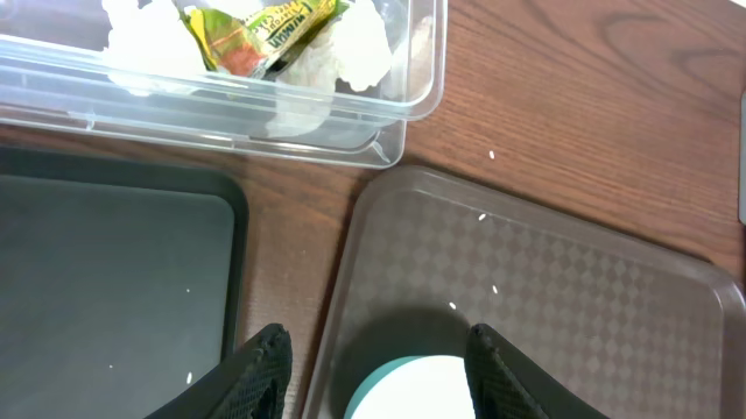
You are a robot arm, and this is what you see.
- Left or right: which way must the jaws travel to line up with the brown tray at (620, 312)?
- right
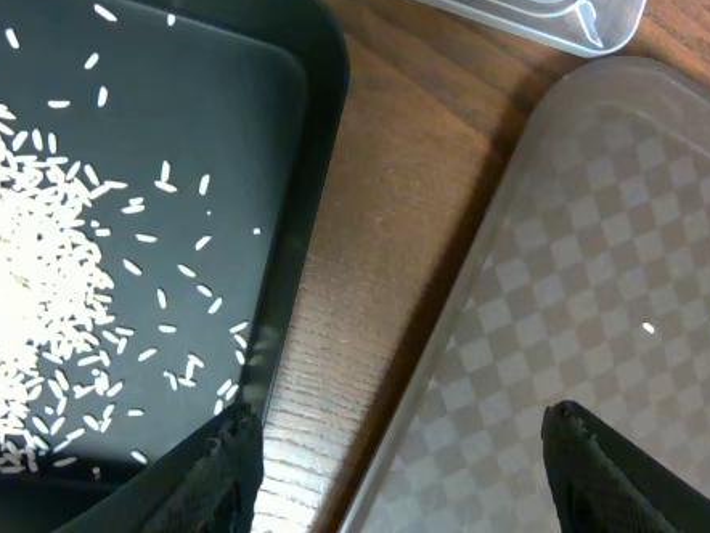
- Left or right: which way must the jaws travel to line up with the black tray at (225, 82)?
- left
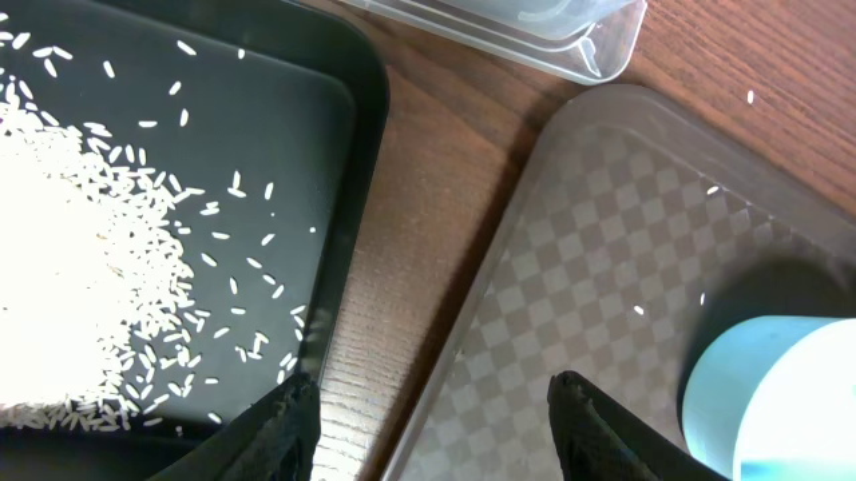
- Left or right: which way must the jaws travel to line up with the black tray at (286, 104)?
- left
